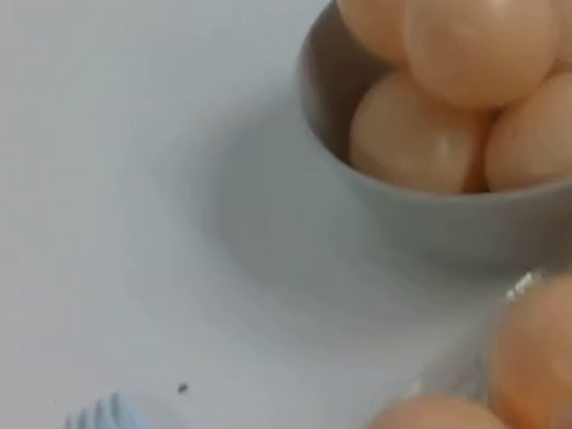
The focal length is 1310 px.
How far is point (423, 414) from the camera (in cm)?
32.1
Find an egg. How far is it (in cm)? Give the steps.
Pixel: (479, 20)
Edge pixels: (406, 30), (557, 30)
Apparent size = 557 - 406 = 151 px
True size: about 4.4 cm
Distance from the camera = focal length * true size / apparent size = 1310 * 4.4 / 151 = 38.2 cm
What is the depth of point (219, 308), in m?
0.443
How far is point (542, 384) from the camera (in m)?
0.334
